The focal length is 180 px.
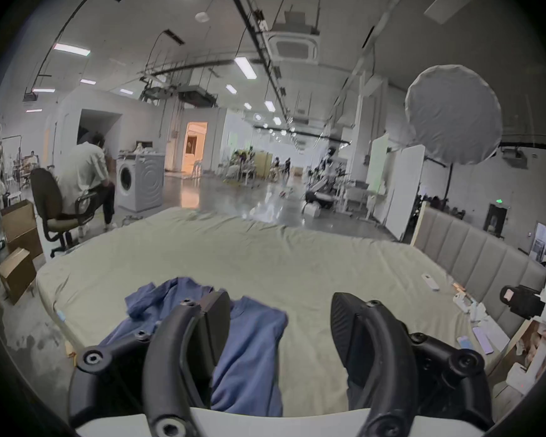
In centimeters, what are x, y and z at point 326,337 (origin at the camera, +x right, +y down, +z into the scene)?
(14.2, 32.2, 40.0)

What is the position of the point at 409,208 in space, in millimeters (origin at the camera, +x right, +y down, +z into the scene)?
(2272, -160, 2399)

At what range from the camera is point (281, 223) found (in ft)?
9.37

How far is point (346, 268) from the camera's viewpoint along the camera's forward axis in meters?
0.77

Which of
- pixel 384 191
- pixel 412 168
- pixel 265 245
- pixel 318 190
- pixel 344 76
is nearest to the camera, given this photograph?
pixel 265 245

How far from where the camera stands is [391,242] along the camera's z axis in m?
1.18

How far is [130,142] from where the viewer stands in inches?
189.05

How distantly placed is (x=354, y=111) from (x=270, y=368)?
7.98 m

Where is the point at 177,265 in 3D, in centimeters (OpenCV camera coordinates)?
(-35.9, 17.8, 59.8)

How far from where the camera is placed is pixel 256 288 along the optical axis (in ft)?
1.87

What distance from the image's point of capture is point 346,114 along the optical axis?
6148 millimetres

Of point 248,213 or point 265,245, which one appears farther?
point 248,213

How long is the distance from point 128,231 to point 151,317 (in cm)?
63.1

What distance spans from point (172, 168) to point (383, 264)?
7.88 m

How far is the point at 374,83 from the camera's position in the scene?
316.8 cm

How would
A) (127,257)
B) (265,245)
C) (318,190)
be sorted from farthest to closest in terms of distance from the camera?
(318,190) → (265,245) → (127,257)

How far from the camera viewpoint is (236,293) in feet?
1.73

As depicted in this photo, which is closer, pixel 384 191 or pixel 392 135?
pixel 384 191

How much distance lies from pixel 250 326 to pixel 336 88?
845.5 centimetres

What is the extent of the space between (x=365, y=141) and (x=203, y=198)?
17.618 ft

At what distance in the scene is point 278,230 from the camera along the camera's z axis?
44.14 inches

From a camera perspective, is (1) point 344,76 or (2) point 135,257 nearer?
(2) point 135,257

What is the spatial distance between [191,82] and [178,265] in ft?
26.15
